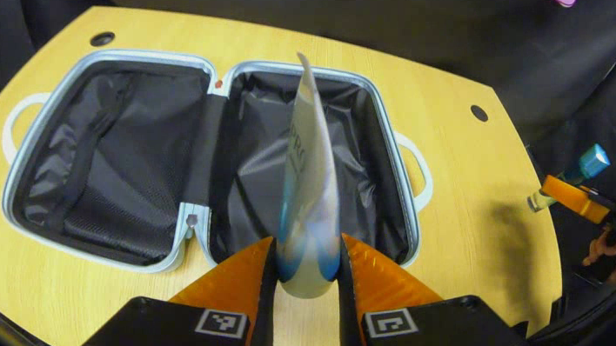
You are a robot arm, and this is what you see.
Tell me the distance from the camera to pixel x=212, y=298. (Unit: meters) about 0.089 m
I want to know how far pixel x=83, y=180 is from the camera. (Unit: meters) about 0.228 m
Going by depth from the camera, is pixel x=113, y=148 the nearer one relative to pixel x=512, y=3? Write 1 for yes and 0 for no. 1
Depth of pixel x=453, y=209 from the viewer? (Unit: meters) about 0.393 m
Depth reading at pixel x=119, y=53? (Unit: meters) about 0.301 m
What depth does the camera see pixel x=354, y=139 at? (Unit: meters) about 0.398 m
